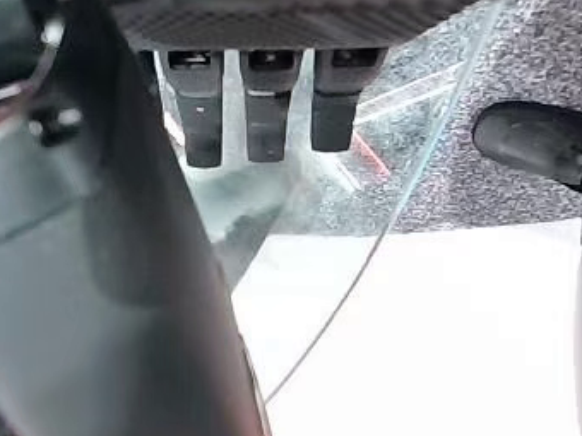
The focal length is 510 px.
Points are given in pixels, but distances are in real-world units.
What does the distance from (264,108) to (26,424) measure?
119 mm

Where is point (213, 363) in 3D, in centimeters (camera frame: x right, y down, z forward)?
(-1.4, 2.5, 9.0)

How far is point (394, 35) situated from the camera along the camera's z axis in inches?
3.28

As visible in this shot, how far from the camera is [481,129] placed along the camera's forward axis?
0.627 m

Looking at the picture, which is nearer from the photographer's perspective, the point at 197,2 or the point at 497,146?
the point at 197,2

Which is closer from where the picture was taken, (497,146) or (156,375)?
(156,375)

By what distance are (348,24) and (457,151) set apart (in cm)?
63.0

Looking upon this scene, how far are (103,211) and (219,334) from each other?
1.38 inches

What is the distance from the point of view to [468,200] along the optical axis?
27.97 inches

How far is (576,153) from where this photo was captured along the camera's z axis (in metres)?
0.588

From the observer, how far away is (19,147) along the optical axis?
5.7 centimetres

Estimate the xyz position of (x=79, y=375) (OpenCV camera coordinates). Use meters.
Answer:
(-0.032, 0.024, 0.075)

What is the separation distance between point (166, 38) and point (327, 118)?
91 mm

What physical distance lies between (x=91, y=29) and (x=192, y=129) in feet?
0.337

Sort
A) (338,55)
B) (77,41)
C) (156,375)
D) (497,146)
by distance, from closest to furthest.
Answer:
(77,41), (156,375), (338,55), (497,146)

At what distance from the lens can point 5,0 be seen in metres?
0.053

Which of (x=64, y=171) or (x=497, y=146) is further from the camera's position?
(x=497, y=146)

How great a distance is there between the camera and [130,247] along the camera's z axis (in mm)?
72

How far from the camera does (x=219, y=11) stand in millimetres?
70

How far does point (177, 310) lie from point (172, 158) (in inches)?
0.97

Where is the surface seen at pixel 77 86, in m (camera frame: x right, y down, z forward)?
(-0.026, -0.016, 0.059)

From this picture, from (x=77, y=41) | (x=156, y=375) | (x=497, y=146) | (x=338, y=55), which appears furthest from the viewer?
(x=497, y=146)

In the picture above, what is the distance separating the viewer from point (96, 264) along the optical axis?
0.069m
